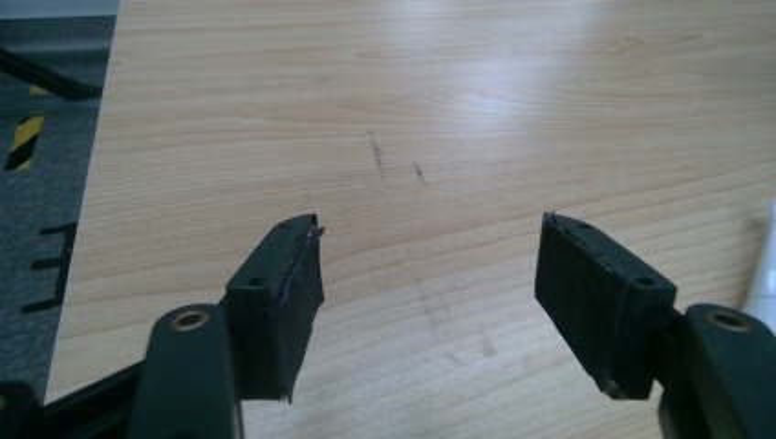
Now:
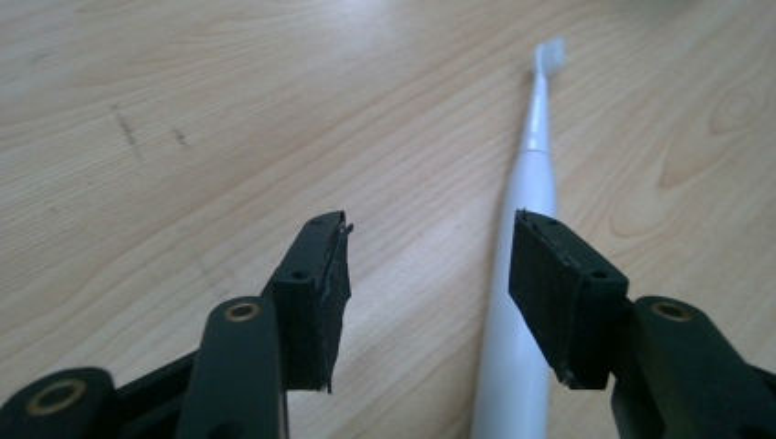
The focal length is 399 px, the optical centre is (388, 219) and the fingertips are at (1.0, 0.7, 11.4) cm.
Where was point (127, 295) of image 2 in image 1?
[351, 291]
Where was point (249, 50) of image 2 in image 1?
[487, 122]
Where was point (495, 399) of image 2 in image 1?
out of view
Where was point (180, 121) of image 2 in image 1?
[421, 160]
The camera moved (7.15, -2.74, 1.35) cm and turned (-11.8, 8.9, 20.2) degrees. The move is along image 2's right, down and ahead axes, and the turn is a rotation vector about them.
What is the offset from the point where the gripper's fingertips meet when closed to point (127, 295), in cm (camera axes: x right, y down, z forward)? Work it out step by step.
Match in image 1: (351, 291)
Lens distortion: small
Corrected for the turn = (351, 291) rotated by (11.8, -8.9, -20.2) degrees = (303, 230)
Parallax in x = 303 - 127 = 176 px
Pixels from centre = 303 - 388 = -85 px
Depth = (focal length * move right - pixels from centre * move ahead) / parallax = (399 * 7.15 - (-85) * 1.35) / 176 = (2852.85 - (-114.75)) / 176 = 2967.6 / 176 = 16.9 cm
Right of the camera = (x - centre x) * depth / focal length = (127 - 388) * 16.9 / 399 = -11.1 cm
Down from the camera = (y - centre y) * depth / focal length = (295 - 219) * 16.9 / 399 = 3.2 cm
Offset = (right, down, depth) - fingertips = (-11.1, 3.2, 16.9) - (1.0, 0.7, 11.4) = (-12.1, 2.5, 5.5) cm
Between the fingers? no
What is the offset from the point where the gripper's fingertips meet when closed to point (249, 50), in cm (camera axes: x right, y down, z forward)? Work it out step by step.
Match in image 1: (487, 122)
Lens distortion: small
Corrected for the turn = (487, 122) rotated by (11.8, -8.9, -20.2) degrees = (373, 14)
Parallax in x = 373 - 249 = 124 px
Pixels from centre = 373 - 388 = -15 px
Depth = (focal length * move right - pixels from centre * move ahead) / parallax = (399 * 7.15 - (-15) * 1.35) / 124 = (2852.85 - (-20.25)) / 124 = 2873.1 / 124 = 23.2 cm
Right of the camera = (x - centre x) * depth / focal length = (249 - 388) * 23.2 / 399 = -8.1 cm
Down from the camera = (y - centre y) * depth / focal length = (50 - 219) * 23.2 / 399 = -9.8 cm
Offset = (right, down, depth) - fingertips = (-8.1, -9.8, 23.2) - (1.0, 0.7, 11.4) = (-9.1, -10.5, 11.8) cm
Between the fingers? no
